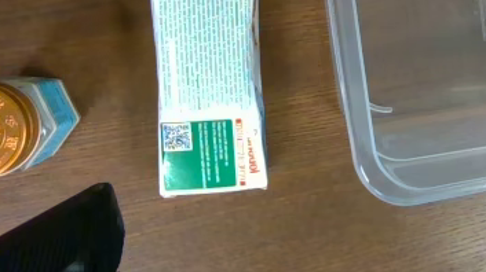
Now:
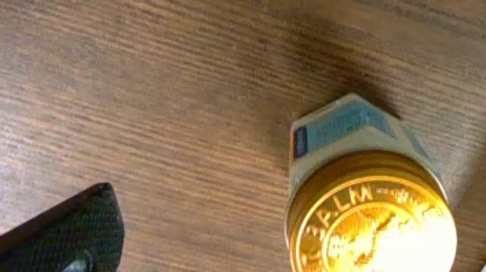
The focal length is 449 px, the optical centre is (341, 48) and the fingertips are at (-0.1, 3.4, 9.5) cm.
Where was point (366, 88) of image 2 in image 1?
[26, 70]
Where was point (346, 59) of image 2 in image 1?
[2, 60]
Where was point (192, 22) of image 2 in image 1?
out of view
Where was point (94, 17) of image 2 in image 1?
out of view
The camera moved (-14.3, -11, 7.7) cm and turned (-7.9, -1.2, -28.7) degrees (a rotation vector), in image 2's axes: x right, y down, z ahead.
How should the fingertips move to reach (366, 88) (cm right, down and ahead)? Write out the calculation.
Same point in image 1: (26, 70)
Lens distortion: small
Corrected for the turn = (26, 70) rotated by (7.9, 1.2, 28.7) degrees = (75, -143)
Parallax in x = 75 - 366 = -291 px
Pixels from centre = 75 - 341 = -266 px
Depth = (focal length * move right - pixels from centre * move ahead) / parallax = (449 * (-14.3) - (-266) * 7.7) / (-291) = (-6420.7 - (-2048.2)) / (-291) = -4372.5 / (-291) = 15.0 cm
Right of the camera = (x - centre x) * depth / focal length = (366 - 341) * 15.0 / 449 = 0.8 cm
Down from the camera = (y - centre y) * depth / focal length = (88 - 48) * 15.0 / 449 = 1.3 cm
Offset = (right, down, depth) - fingertips = (0.8, 1.3, 15.0) - (-0.1, 3.4, 9.5) = (0.9, -2.1, 5.5) cm
Would closing now pinch that exact spot? no
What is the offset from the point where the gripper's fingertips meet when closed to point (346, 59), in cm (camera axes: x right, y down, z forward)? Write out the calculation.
Same point in image 1: (2, 60)
Lens distortion: small
Corrected for the turn = (2, 60) rotated by (7.9, 1.2, 28.7) degrees = (57, -165)
Parallax in x = 57 - 346 = -289 px
Pixels from centre = 57 - 341 = -284 px
Depth = (focal length * move right - pixels from centre * move ahead) / parallax = (449 * (-14.3) - (-284) * 7.7) / (-289) = (-6420.7 - (-2186.8)) / (-289) = -4233.9 / (-289) = 14.7 cm
Right of the camera = (x - centre x) * depth / focal length = (346 - 341) * 14.7 / 449 = 0.2 cm
Down from the camera = (y - centre y) * depth / focal length = (59 - 48) * 14.7 / 449 = 0.4 cm
Offset = (right, down, depth) - fingertips = (0.2, 0.4, 14.7) - (-0.1, 3.4, 9.5) = (0.3, -3.0, 5.2) cm
Would closing now pinch that exact spot? no
